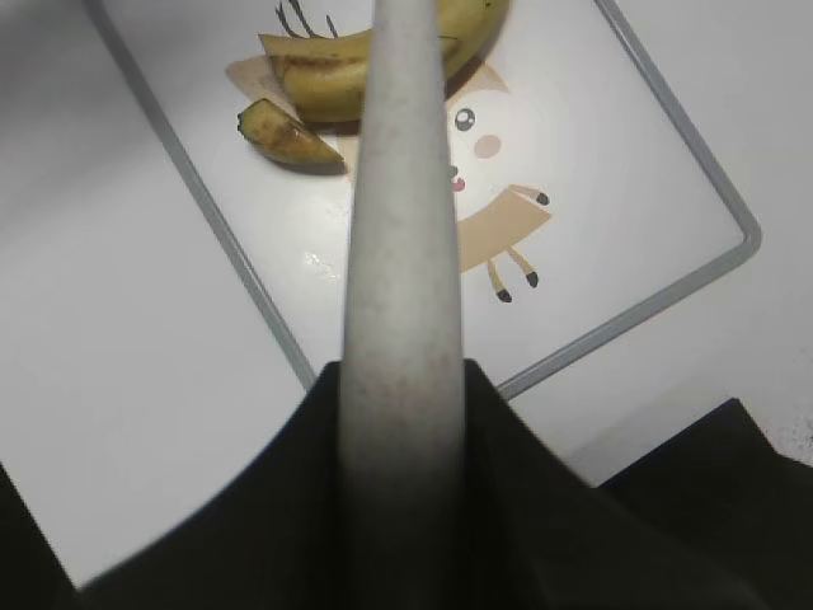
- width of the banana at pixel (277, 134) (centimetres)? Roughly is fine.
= 2
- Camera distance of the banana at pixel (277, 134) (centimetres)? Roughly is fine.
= 29
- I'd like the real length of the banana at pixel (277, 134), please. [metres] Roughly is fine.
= 0.04
